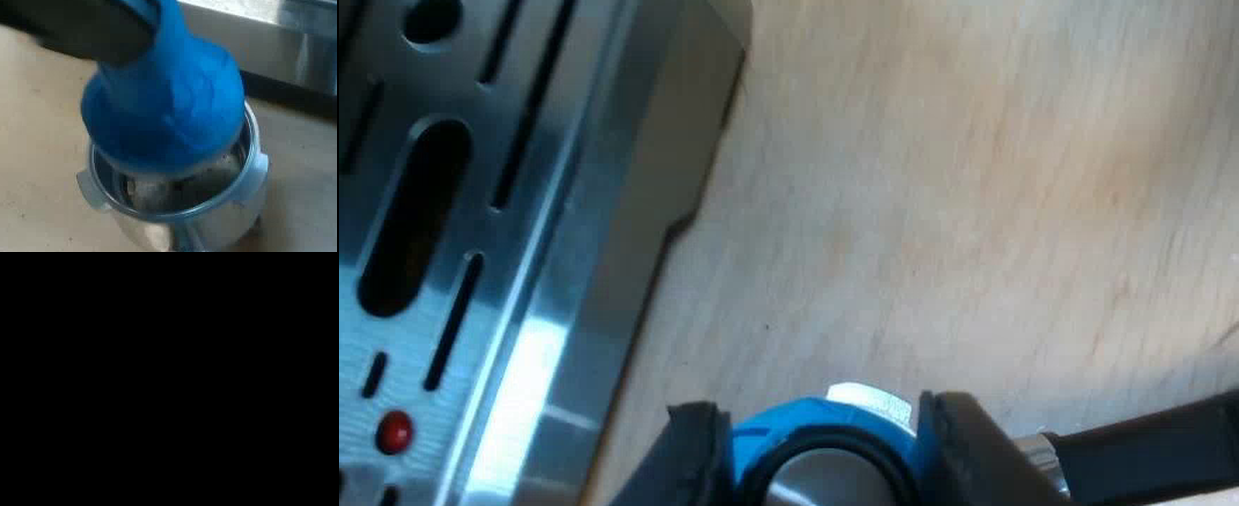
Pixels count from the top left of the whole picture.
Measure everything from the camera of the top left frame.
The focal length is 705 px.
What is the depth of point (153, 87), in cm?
18.9
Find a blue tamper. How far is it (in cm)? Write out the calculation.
Location: (166, 110)
Edge pixels: (83, 117), (204, 40)
Span in pixels = sqrt((204 - 83)**2 + (117 - 40)**2) = 143 px
Real span ~ 4.2 cm
Distance from the camera = focal length * real span / span in pixels = 705 * 4.2 / 143 = 20.7 cm
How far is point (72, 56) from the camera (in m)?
0.36
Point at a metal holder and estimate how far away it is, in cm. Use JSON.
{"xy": [176, 218], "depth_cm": 22.4}
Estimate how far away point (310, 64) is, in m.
0.29
